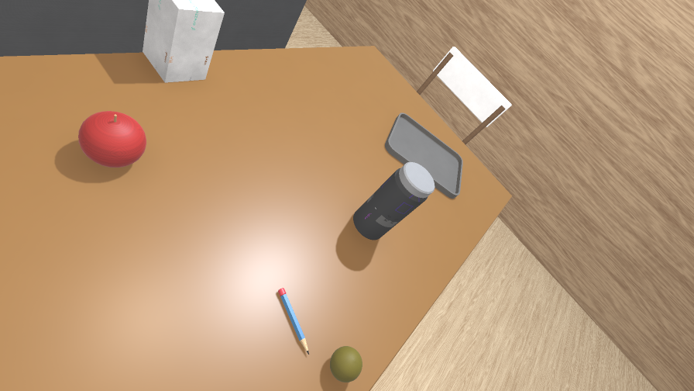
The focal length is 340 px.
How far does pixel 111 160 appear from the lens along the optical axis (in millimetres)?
395

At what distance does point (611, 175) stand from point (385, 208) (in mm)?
2372

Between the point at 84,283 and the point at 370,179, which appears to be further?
the point at 370,179

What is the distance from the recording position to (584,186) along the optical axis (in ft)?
7.617

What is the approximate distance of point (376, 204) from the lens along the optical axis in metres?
0.530

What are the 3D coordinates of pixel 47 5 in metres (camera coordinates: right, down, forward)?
(-0.611, -0.388, 0.696)

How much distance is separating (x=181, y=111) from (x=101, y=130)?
161 millimetres

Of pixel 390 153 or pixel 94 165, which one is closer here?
pixel 94 165

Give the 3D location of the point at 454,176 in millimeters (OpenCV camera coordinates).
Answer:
(268, -47, 852)

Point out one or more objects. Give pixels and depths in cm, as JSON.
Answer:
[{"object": "jar", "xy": [393, 201], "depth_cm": 50.6}, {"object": "pencil", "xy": [293, 318], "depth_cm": 42.6}, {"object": "box", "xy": [181, 37], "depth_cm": 49.7}, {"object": "ball", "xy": [345, 364], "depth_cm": 39.7}]

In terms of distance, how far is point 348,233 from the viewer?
564 mm

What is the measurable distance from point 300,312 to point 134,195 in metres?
0.252

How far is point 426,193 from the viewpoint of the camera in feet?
1.599

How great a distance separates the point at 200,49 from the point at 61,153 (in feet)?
0.818

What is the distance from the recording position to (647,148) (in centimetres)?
205.6

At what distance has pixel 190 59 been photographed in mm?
539

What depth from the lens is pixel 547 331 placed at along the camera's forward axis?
7.306 feet

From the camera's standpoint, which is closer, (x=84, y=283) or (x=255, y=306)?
(x=84, y=283)
